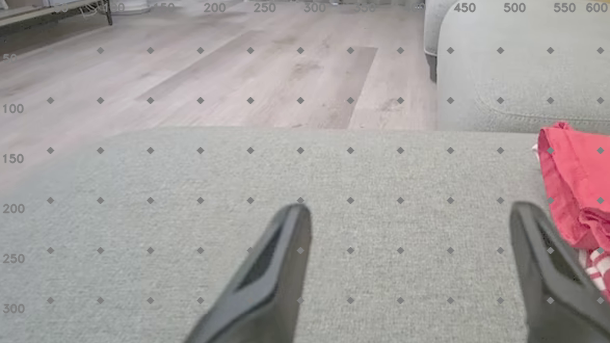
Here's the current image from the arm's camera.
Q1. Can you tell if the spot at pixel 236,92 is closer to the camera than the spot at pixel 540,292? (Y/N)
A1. N.

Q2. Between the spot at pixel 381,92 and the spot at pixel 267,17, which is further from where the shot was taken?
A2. The spot at pixel 267,17.

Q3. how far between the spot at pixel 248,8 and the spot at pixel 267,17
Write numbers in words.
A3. Thirty-five centimetres.

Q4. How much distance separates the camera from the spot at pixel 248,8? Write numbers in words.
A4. Three hundred forty-four centimetres.

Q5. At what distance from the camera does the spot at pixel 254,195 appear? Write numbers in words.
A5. Thirty-seven centimetres.

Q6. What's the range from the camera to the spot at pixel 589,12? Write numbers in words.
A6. One hundred sixteen centimetres.

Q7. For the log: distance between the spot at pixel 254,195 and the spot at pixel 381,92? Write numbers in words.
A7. One hundred forty-eight centimetres.

